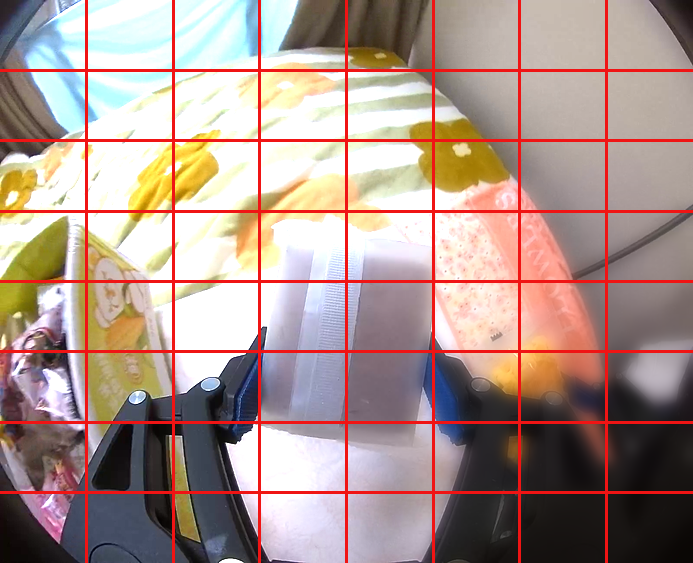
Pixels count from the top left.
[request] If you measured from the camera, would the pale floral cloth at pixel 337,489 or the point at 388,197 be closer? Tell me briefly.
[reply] Looks like the pale floral cloth at pixel 337,489.
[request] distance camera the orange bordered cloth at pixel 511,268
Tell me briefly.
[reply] Roughly 26.5 centimetres.
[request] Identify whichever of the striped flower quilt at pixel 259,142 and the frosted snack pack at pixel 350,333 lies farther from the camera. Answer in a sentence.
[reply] The striped flower quilt is more distant.
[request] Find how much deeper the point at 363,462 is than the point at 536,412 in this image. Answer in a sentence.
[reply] The point at 363,462 is farther by 12.0 centimetres.
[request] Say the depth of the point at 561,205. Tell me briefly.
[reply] 60.2 centimetres, roughly.
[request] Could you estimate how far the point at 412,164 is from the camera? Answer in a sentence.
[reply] I'd say 54.9 centimetres.
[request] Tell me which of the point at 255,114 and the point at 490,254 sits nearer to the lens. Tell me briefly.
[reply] Looks like the point at 490,254.
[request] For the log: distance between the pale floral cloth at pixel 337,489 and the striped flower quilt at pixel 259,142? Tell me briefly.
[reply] Close to 63.4 centimetres.
